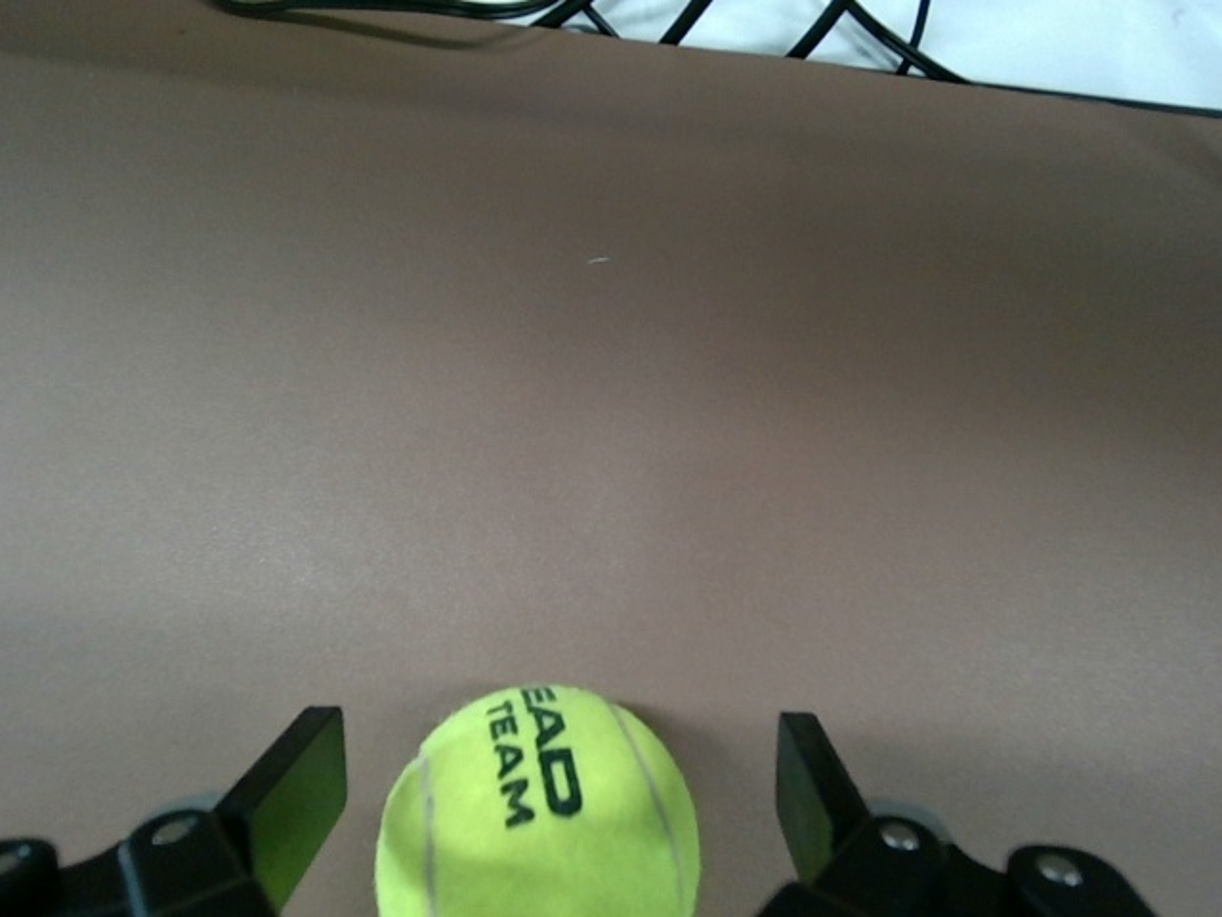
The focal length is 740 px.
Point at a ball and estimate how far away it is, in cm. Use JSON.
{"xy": [541, 807], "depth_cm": 13.7}
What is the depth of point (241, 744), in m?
0.183
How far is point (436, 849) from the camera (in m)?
0.134
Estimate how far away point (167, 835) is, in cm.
10.4
